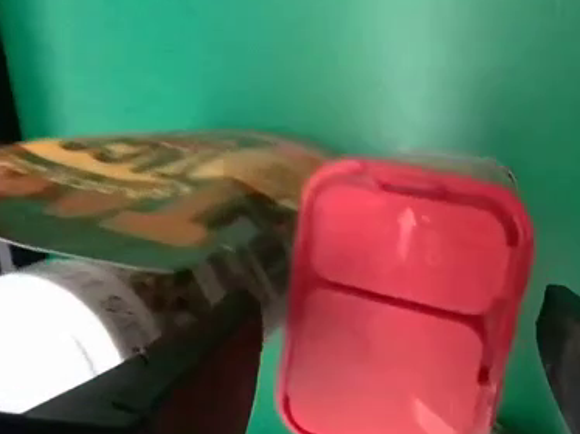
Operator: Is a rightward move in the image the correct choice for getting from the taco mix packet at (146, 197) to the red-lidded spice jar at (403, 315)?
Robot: yes
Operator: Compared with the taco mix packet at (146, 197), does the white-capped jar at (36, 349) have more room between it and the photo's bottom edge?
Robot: no
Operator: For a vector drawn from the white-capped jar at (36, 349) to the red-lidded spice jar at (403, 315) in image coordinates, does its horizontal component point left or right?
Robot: right
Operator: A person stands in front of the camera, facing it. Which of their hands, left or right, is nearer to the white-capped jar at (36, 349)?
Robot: right
